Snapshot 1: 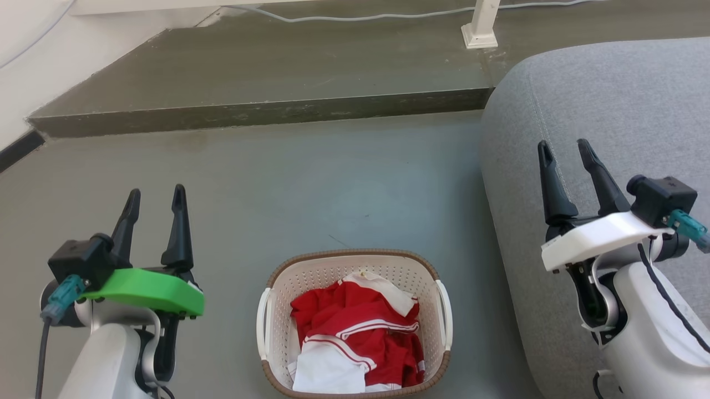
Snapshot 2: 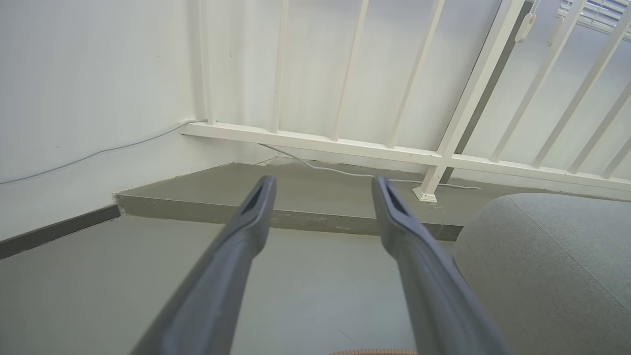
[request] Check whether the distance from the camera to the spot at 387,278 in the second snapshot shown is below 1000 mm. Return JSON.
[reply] {"value": true}
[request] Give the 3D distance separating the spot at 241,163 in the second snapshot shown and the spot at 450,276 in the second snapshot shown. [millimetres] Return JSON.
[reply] {"value_mm": 913}
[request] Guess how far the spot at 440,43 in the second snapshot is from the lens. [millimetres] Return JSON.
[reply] {"value_mm": 764}
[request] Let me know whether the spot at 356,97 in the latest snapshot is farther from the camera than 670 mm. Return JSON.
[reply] {"value": true}
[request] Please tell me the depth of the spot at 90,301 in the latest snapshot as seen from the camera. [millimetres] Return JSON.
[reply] {"value_mm": 488}
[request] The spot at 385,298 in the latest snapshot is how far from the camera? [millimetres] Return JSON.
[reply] {"value_mm": 611}
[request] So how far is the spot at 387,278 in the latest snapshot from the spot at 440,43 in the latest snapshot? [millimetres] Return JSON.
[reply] {"value_mm": 749}
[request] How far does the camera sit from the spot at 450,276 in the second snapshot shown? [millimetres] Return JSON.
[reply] {"value_mm": 63}
